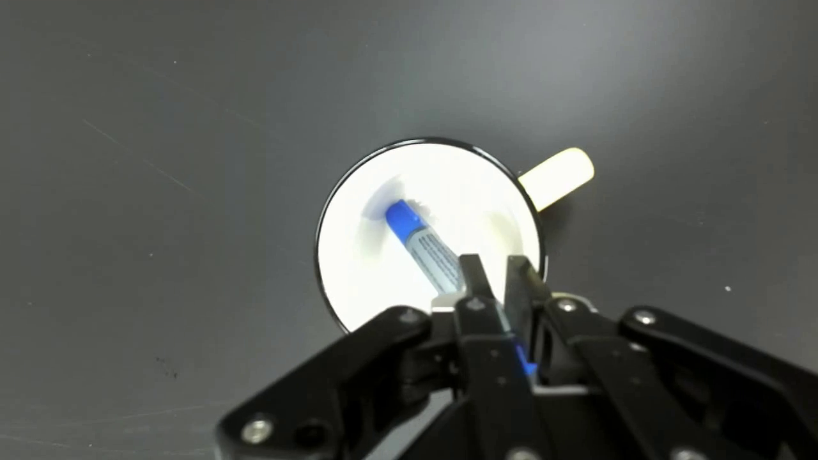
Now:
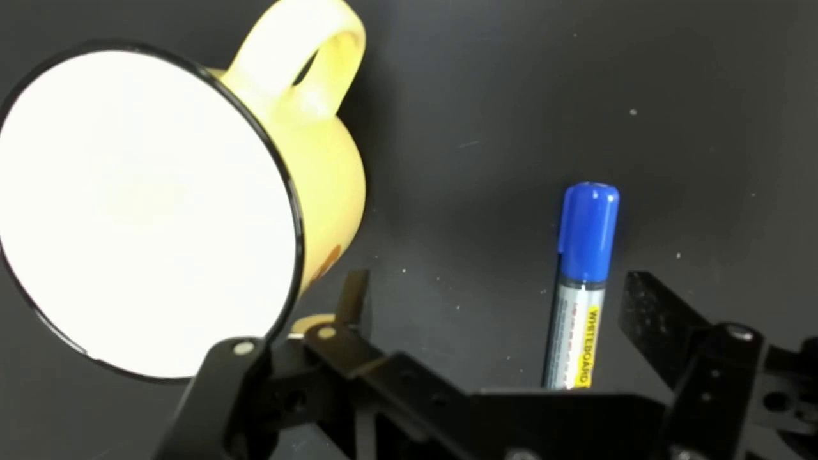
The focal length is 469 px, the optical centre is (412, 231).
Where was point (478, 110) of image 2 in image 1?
[618, 248]
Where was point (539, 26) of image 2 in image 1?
[680, 208]
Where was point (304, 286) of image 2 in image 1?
moved
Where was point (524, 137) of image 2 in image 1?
[645, 277]
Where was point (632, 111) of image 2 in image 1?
[730, 287]
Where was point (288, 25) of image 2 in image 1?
[559, 168]
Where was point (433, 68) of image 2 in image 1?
[595, 209]
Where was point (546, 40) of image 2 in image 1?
[682, 219]
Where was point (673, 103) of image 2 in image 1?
[760, 292]
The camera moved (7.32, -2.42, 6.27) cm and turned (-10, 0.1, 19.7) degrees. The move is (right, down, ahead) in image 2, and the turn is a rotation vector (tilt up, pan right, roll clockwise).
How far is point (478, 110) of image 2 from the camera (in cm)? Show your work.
Same point in image 1: (618, 248)
Lens distortion: small
Corrected for the turn = (618, 248) rotated by (10, -0.1, -19.7) degrees = (601, 95)
Parallax in x = 601 - 478 = 123 px
Pixels from centre = 601 - 412 = 189 px
Depth = (focal length * move right - pixels from centre * move ahead) / parallax = (469 * 7.32 - 189 * 6.27) / 123 = (3433.08 - 1185.03) / 123 = 2248.05 / 123 = 18.3 cm
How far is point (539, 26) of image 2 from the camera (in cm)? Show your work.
Same point in image 1: (680, 208)
Lens distortion: small
Corrected for the turn = (680, 208) rotated by (10, -0.1, -19.7) degrees = (651, 32)
Parallax in x = 651 - 539 = 112 px
Pixels from centre = 651 - 412 = 239 px
Depth = (focal length * move right - pixels from centre * move ahead) / parallax = (469 * 7.32 - 239 * 6.27) / 112 = (3433.08 - 1498.53) / 112 = 1934.55 / 112 = 17.3 cm
